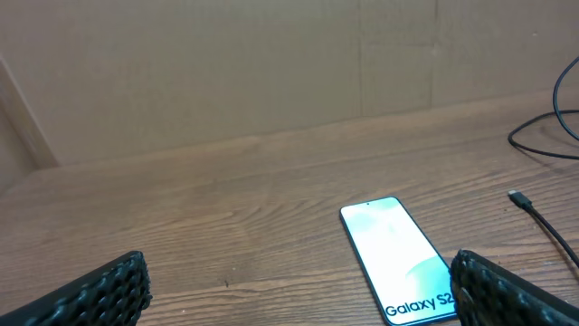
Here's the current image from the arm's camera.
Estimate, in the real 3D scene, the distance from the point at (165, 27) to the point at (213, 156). 24.8 cm
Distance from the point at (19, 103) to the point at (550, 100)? 103.6 cm
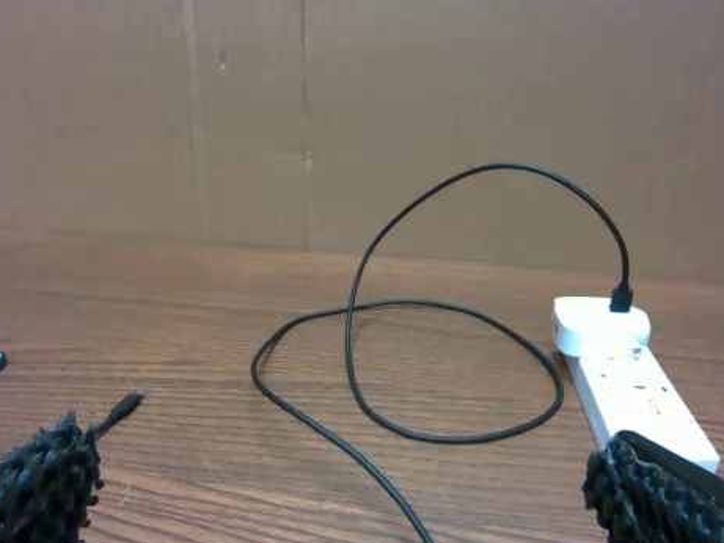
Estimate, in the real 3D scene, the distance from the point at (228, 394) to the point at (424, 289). 25.0 cm
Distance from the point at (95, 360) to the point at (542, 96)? 51.3 cm
